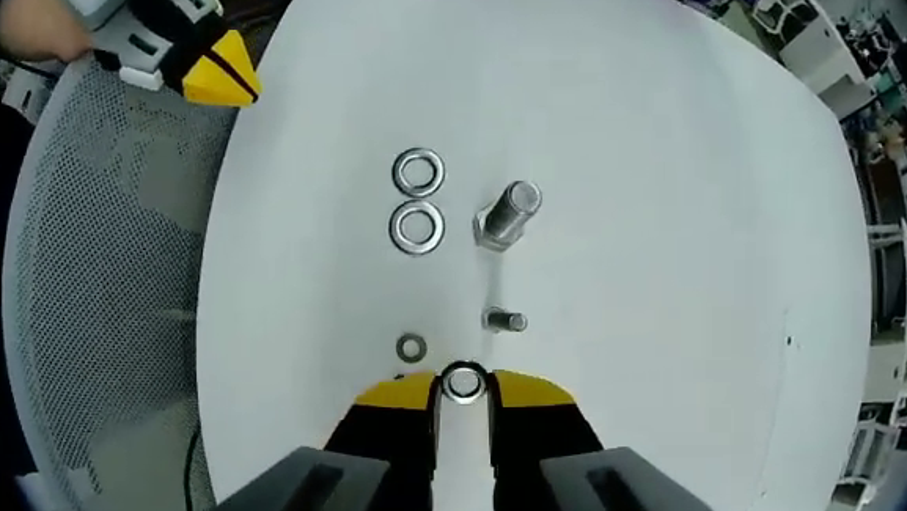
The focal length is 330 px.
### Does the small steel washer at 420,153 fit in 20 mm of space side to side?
no

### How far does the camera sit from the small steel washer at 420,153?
0.233 m

